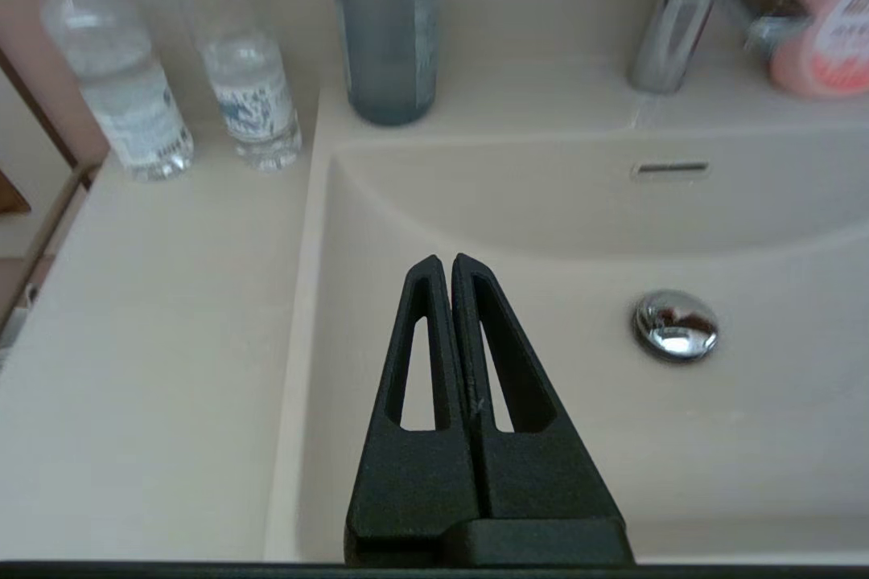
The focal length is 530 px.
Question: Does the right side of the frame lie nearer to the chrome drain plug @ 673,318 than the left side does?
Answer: yes

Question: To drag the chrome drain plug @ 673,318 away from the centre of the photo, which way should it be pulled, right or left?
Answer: right

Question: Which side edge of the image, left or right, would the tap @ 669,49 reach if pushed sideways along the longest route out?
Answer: left

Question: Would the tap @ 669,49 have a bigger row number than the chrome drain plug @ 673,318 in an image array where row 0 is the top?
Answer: no

